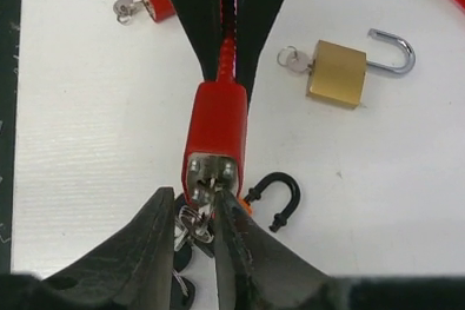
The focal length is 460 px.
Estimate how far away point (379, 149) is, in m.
0.354
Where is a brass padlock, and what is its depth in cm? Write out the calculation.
Location: (337, 67)
Endpoints: (344, 46), (357, 105)
Size in the image = √((357 - 344)² + (105 - 46)²) = 60 px
Real size ≈ 4.9 cm
Depth = focal length × real size / size in the image = 460 × 4.9 / 60 = 37.6 cm
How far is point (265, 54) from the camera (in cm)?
37.1
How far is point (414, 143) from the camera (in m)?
0.358
